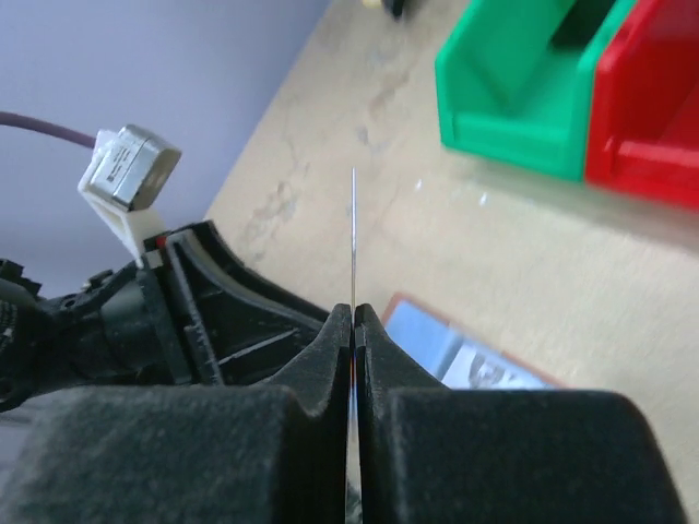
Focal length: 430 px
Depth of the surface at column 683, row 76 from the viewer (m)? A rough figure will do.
The surface at column 683, row 76 lies at roughly 0.23 m from the camera.

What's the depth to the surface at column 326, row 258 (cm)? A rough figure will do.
Measured from the camera, the surface at column 326, row 258 is 43 cm away.

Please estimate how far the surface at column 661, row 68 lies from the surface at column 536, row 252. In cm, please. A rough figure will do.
Between the surface at column 661, row 68 and the surface at column 536, row 252, the distance is 12 cm.

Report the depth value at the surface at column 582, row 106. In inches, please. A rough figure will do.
Looking through the camera, the surface at column 582, row 106 is about 9 in away.

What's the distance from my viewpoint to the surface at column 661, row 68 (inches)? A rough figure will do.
Seen from the camera, the surface at column 661, row 68 lies at a depth of 9 in.

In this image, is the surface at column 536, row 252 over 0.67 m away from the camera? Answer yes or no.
no

